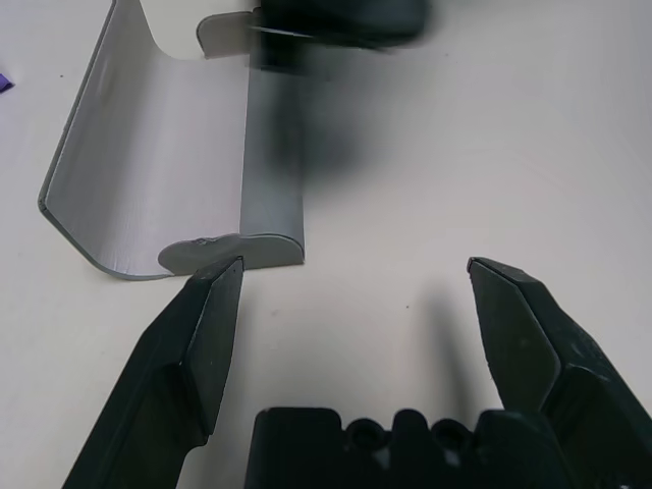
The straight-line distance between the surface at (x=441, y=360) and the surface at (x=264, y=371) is 6.4cm.
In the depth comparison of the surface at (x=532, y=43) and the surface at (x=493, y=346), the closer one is the surface at (x=493, y=346).
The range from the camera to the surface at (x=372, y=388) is 13.9cm.
